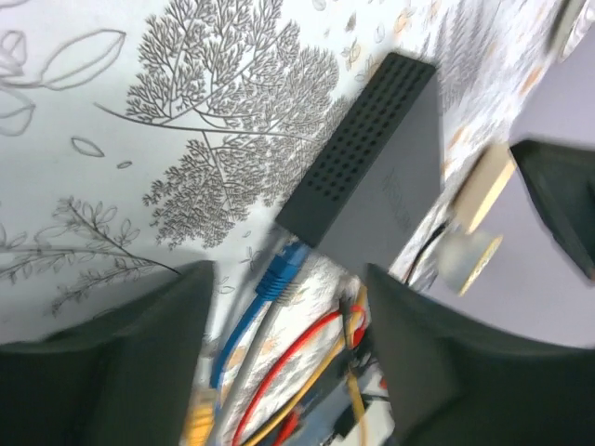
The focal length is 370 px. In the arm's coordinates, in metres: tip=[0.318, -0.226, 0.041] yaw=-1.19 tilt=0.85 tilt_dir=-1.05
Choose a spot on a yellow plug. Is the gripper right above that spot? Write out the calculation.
Yellow plug: pixel (201, 417)
Where the gripper would land: (245, 240)
Offset right in the picture ≈ -0.051 m
Offset up in the picture ≈ -0.097 m
Picture right, in the arm's axes = (cos(yaw), sin(yaw)) = (cos(-1.19), sin(-1.19)) = (0.372, -0.928)
Picture up, in the arm's axes = (-sin(yaw), cos(yaw)) = (0.928, 0.372)
Move = offset right × picture right + offset up × picture up = -0.051 × (0.372, -0.928) + (-0.097) × (0.928, 0.372) = (-0.109, 0.011) m
New position = tip + move = (0.318, -0.226) + (-0.109, 0.011) = (0.209, -0.215) m
Distance to move = √((-0.109)² + 0.011²) = 0.110 m
Lined up (within 0.02 m)? 0.110 ≥ 0.02, so no
